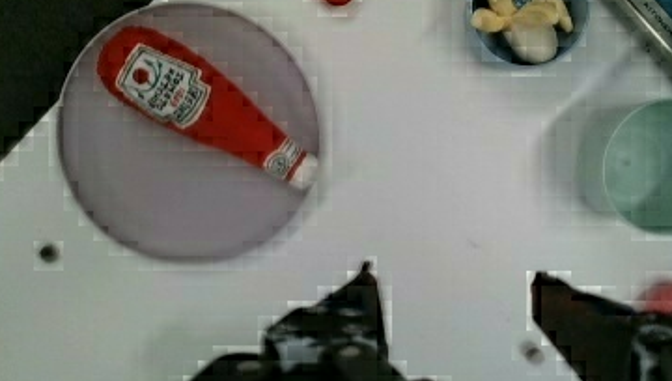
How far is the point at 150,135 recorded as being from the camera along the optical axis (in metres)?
0.567

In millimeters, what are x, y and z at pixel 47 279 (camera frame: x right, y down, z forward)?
(-283, 87, 574)

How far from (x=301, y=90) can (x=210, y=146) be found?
0.104 meters

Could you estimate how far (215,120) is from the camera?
52.9 centimetres

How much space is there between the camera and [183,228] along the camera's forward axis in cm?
57.2

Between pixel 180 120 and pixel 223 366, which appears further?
pixel 180 120

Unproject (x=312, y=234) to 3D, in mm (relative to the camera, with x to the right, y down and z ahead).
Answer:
(-23, 44, 572)

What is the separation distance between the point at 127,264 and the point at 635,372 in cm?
52.6

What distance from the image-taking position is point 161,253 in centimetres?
56.9

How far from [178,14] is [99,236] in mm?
230

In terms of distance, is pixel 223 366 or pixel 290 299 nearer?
pixel 223 366

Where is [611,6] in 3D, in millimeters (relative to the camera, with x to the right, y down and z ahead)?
(273, -182, 567)

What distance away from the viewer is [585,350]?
0.150m

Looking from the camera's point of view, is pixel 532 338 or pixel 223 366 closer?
pixel 223 366

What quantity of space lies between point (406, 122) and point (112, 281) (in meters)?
0.329

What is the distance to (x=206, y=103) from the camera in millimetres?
526

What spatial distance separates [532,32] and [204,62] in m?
0.306

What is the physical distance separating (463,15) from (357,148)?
17.1 centimetres

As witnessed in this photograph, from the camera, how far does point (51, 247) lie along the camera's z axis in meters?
0.575

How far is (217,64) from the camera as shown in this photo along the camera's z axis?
565mm

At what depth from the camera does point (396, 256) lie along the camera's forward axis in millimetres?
572
